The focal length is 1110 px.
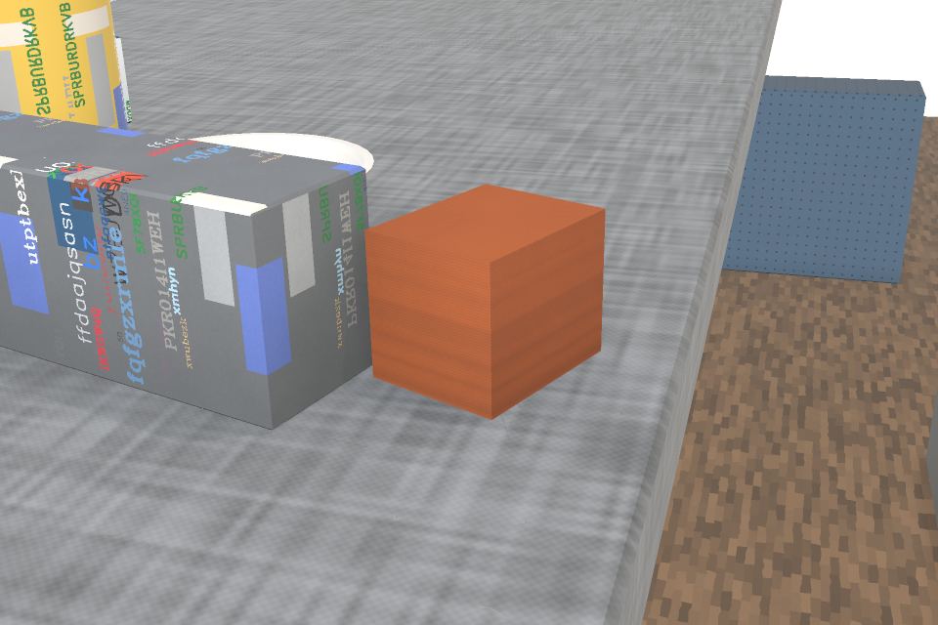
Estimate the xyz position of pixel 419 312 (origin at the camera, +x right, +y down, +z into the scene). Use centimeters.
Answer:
(-1.1, 0.0, 23.7)

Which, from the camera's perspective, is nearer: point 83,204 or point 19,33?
point 83,204

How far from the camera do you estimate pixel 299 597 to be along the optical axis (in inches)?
7.10

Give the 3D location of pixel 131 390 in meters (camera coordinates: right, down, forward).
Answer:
(-0.076, 0.017, 0.250)

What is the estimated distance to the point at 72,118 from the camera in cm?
35.9

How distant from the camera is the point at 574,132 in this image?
1.508 feet

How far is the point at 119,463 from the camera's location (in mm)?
220

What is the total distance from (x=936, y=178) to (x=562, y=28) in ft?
10.700

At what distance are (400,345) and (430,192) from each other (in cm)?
14.9

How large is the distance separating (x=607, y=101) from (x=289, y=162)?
0.968ft

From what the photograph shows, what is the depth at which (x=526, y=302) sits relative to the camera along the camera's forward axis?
234 mm

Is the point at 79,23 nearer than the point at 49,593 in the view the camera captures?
No

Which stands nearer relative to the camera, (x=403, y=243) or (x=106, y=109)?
(x=403, y=243)

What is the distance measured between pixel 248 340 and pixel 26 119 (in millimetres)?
109

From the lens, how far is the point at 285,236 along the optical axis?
0.222 metres

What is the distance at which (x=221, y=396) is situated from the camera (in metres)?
0.235

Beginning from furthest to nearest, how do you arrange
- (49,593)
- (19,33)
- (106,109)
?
1. (106,109)
2. (19,33)
3. (49,593)

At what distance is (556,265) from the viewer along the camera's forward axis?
9.43 inches

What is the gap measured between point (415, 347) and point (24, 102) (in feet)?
0.592

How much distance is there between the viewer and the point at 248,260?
216mm

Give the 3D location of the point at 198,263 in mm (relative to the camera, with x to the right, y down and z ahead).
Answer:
(-54, -10, 224)

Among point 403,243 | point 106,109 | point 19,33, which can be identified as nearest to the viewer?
point 403,243

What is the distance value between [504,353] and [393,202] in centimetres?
15.4
